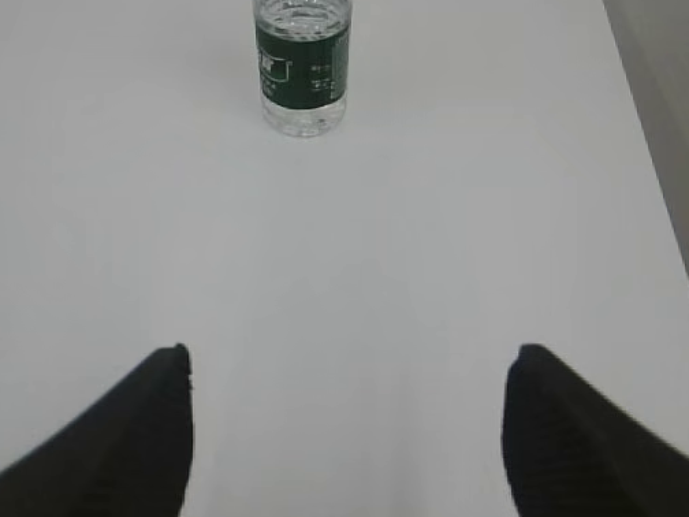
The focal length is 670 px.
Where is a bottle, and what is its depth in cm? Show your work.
Pixel: (302, 41)
Opposite edges: (254, 30), (350, 30)
Span in pixels = 350 - 254 = 96 px
Physical span ≈ 5.8 cm
Depth = focal length × physical span / span in pixels = 670 × 5.8 / 96 = 40.5 cm
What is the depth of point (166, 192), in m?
0.419
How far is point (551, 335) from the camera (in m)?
0.381
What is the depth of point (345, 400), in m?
0.347
